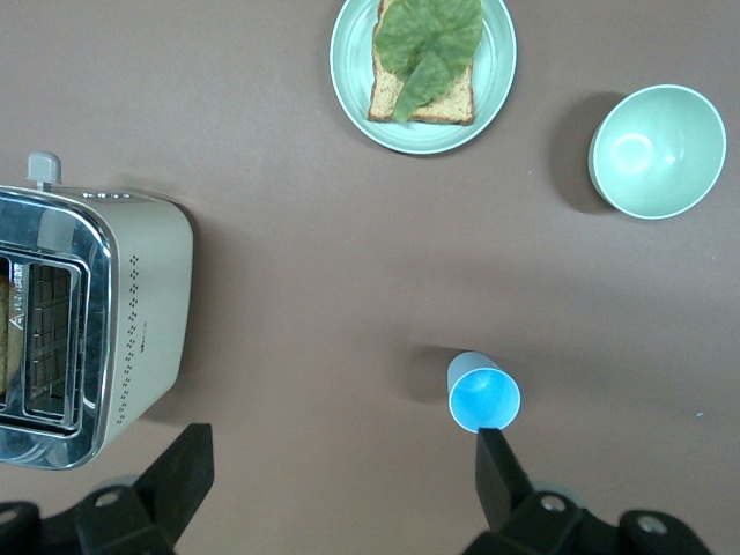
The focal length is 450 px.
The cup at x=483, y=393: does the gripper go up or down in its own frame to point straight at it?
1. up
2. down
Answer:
2. down
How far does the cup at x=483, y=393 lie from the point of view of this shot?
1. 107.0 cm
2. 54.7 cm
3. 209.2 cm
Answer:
2. 54.7 cm
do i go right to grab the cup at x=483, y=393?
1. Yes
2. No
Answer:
1. Yes
